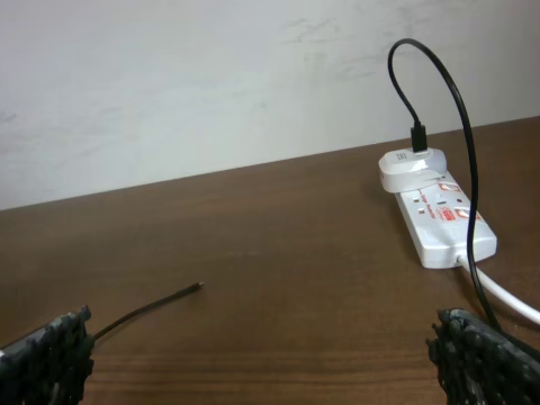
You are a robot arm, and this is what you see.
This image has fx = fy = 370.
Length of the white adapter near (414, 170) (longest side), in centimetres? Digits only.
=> 7.1
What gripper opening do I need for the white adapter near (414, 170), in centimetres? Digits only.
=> 4.4
